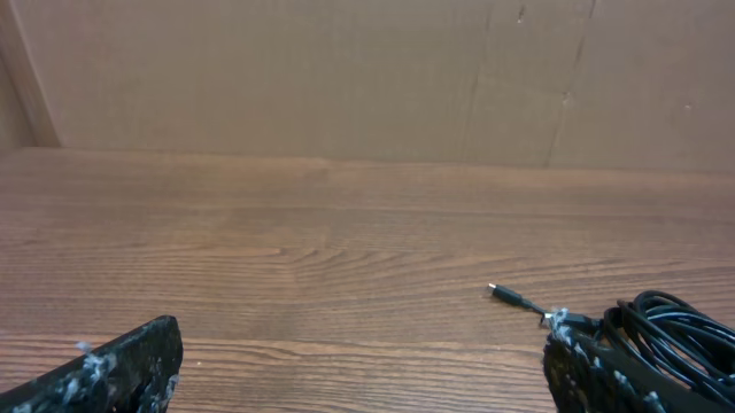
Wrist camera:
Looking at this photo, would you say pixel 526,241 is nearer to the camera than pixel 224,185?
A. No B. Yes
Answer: B
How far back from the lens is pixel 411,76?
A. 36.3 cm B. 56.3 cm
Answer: B
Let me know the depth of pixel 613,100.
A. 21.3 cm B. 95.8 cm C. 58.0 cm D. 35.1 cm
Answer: C
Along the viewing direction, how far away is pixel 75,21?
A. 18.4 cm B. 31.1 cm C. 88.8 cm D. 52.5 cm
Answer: D
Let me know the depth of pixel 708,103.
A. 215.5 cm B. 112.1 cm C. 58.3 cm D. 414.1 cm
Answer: C
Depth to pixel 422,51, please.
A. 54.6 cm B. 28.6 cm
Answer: A
